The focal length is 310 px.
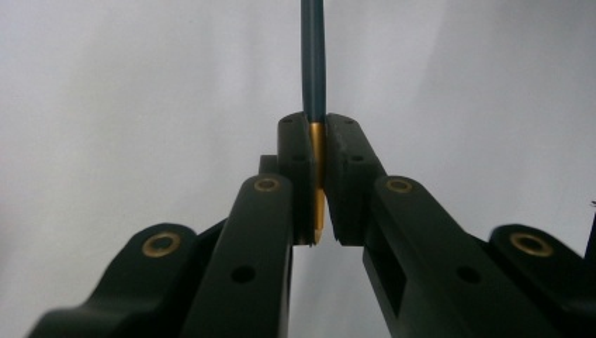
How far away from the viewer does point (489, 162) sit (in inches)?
6.41

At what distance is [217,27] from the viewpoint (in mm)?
172

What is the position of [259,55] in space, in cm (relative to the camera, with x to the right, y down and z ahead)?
(-2.2, -6.3, 17.0)

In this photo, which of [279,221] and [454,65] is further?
[454,65]

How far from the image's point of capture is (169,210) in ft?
0.51

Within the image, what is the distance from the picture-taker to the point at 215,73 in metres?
0.17

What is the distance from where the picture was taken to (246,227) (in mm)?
64

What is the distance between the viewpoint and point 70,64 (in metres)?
0.17

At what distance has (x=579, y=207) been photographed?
0.16 m

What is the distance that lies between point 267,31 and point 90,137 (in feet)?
0.37

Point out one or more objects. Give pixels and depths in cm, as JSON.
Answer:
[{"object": "dark pencil", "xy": [314, 64], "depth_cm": 9.5}]

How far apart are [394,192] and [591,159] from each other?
16.2cm

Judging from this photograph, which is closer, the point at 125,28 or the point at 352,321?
the point at 352,321

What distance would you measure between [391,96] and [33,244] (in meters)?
0.20

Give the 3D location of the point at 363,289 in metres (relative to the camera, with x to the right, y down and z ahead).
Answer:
(0.032, 0.059, 0.150)

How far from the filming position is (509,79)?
171 mm

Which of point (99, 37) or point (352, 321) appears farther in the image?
point (99, 37)

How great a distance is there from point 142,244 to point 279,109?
0.12m
